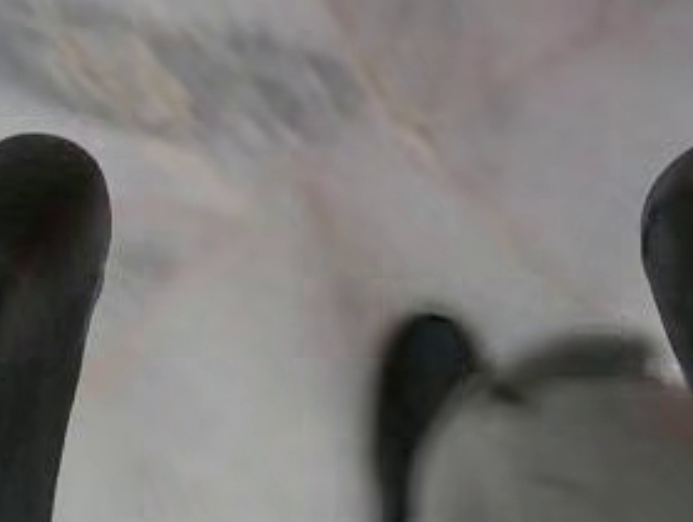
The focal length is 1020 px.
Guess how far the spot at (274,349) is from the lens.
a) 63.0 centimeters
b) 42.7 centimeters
a
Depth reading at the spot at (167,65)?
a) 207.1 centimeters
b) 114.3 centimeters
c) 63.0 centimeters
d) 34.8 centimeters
c
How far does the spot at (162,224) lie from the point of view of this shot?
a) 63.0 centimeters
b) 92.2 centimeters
a
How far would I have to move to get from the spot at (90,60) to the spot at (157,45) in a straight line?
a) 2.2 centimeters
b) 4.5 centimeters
b
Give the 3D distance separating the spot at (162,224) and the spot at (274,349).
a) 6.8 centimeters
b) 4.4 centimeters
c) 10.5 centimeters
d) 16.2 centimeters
c
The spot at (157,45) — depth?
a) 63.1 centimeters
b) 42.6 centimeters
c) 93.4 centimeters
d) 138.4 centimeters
a
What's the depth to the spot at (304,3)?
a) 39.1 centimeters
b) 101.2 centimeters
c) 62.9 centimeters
c
